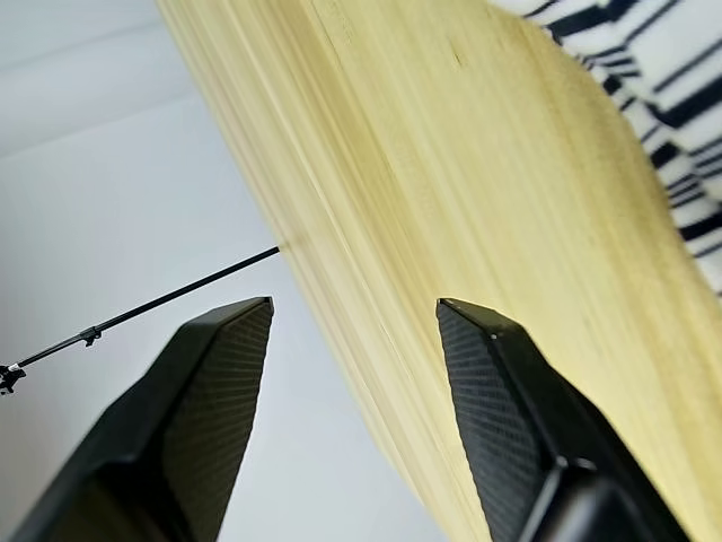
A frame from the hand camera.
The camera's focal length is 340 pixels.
Query: Which is farther away in this picture, point 514,300 or the striped cloth at 677,112?
Result: Point 514,300.
Query: Say how far point 323,27 is from the striped cloth at 677,112. A rough figure will do.
Result: About 19 centimeters.
Query: Which is the more distant of point 687,35 and point 569,174?
Result: Point 569,174.
Query: How far away does point 536,361 sit from the point where this was shot? A rough figure will do.
Result: About 6 centimeters.
Query: Find the distance between point 597,183 and the camera. A rough figure will do.
Result: About 9 centimeters.
Query: Order point 677,24 and point 323,27 by distance to the camera: which is closest?
Result: Point 677,24.
